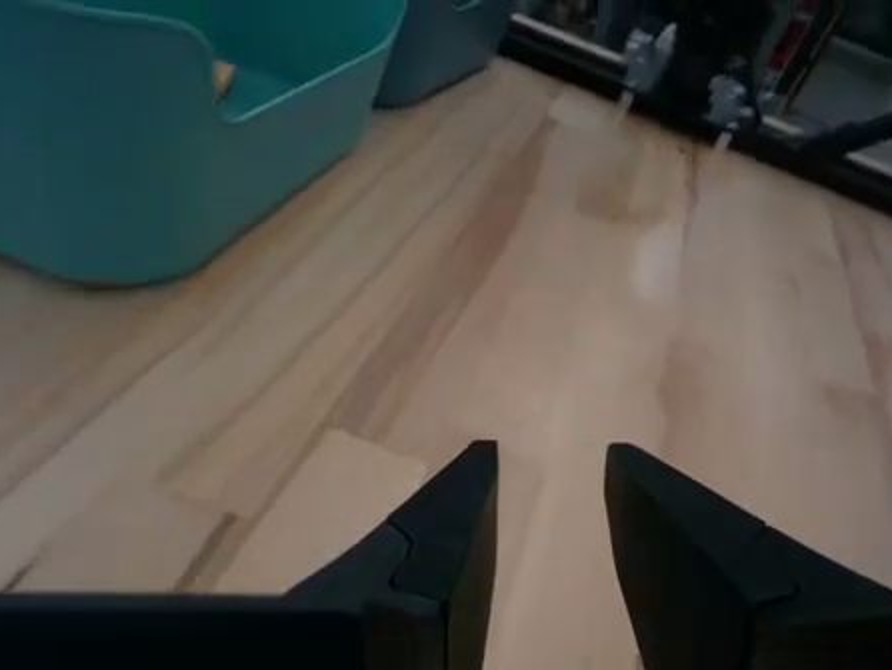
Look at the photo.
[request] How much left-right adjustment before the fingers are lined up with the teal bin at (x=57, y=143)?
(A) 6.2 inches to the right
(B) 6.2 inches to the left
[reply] B
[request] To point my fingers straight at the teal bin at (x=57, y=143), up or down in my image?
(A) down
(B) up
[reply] B
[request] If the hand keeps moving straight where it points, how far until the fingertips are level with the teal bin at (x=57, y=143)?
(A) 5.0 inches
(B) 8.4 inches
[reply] A
